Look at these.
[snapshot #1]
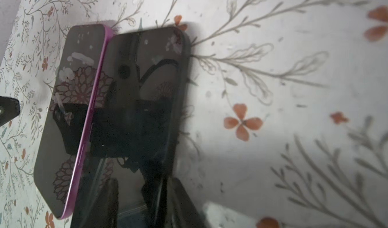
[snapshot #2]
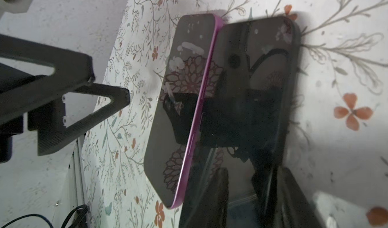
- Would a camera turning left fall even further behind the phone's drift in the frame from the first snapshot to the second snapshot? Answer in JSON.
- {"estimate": "yes"}
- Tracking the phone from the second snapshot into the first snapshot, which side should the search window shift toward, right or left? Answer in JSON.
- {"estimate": "left"}
